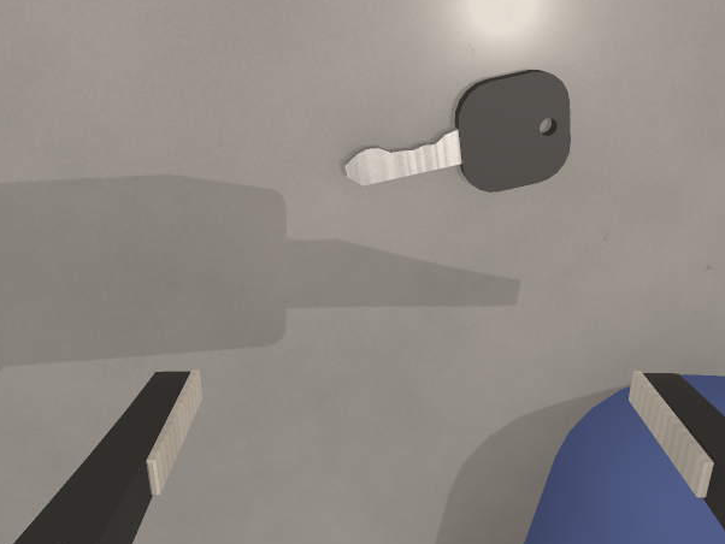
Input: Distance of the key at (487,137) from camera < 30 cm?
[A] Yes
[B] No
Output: [A] Yes
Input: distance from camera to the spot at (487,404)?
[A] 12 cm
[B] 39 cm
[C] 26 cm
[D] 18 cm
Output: [D] 18 cm
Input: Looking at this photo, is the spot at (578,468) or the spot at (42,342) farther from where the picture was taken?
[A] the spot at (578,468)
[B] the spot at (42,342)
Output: [A] the spot at (578,468)
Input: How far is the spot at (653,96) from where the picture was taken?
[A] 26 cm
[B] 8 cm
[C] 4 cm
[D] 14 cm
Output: [D] 14 cm
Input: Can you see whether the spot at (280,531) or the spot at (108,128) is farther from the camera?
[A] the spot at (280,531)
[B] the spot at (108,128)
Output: [A] the spot at (280,531)
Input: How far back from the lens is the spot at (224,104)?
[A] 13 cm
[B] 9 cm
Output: [A] 13 cm
